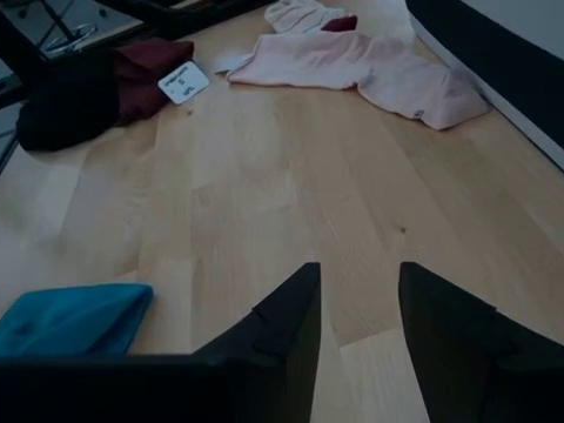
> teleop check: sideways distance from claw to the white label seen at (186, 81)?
Left by 7 in.
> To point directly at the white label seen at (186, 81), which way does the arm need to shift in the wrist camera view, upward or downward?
Up.
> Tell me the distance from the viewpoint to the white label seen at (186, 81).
17 in.
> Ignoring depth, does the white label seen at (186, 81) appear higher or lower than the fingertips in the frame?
Higher.
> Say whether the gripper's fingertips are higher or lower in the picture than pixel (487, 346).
Higher.
